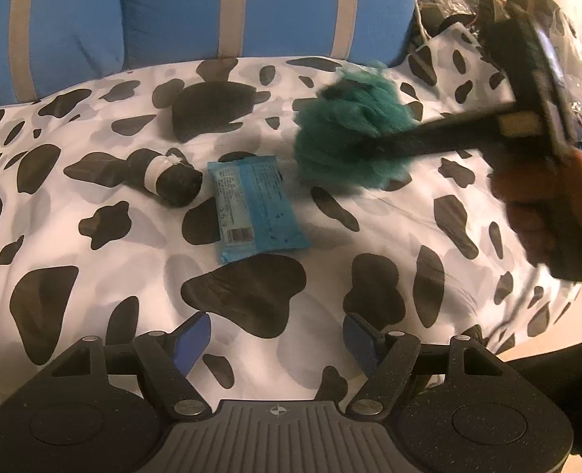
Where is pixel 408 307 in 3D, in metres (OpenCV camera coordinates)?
(0.113, 0.068, 0.269)

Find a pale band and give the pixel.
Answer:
(152,174)

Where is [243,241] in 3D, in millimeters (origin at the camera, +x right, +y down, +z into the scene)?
(-43, 5, 268)

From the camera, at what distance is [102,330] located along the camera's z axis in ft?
0.651

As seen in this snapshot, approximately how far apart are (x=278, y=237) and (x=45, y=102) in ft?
1.634

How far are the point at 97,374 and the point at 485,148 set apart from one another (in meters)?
0.214

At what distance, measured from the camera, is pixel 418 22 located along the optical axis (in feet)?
1.644

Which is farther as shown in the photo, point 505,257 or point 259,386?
point 505,257

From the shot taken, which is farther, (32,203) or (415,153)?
(32,203)

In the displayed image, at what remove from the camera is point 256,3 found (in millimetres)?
412

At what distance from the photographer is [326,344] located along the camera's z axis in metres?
0.238

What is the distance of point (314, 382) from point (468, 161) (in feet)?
1.416

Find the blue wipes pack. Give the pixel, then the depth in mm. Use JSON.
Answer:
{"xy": [256, 206], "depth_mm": 289}

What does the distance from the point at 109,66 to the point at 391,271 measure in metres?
0.545

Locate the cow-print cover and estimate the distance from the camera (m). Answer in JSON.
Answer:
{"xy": [361, 231], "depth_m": 0.307}

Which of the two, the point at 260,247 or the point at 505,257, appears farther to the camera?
the point at 505,257

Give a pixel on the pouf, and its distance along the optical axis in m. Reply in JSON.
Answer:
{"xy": [351, 129], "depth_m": 0.239}

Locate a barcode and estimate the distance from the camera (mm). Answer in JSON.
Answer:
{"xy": [241, 235], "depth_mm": 270}

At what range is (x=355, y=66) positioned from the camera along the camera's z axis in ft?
1.767

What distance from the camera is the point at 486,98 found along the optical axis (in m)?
0.472

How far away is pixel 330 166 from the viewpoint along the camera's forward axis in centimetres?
26.8

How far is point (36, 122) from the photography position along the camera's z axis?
34.1 cm
